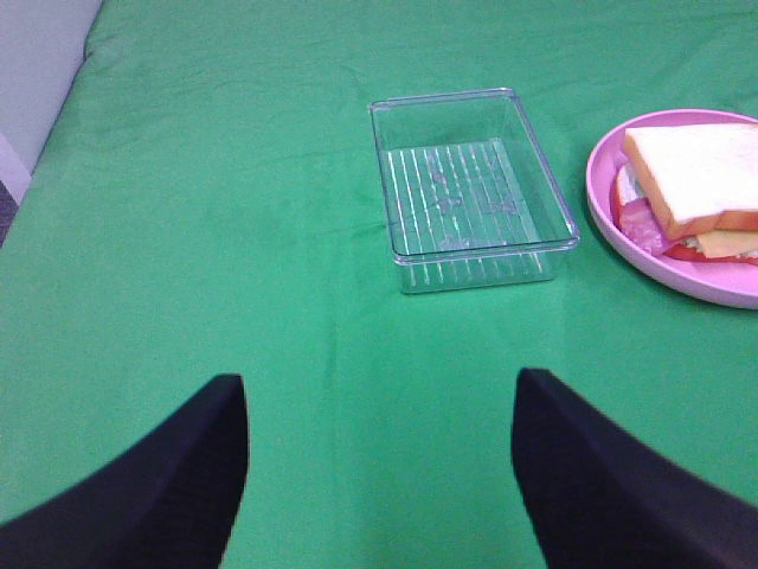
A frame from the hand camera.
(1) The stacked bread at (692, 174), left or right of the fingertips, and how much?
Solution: 23.9 cm to the right
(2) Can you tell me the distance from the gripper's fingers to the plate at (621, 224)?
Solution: roughly 39.4 cm
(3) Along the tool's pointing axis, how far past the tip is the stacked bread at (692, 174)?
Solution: roughly 32.7 cm
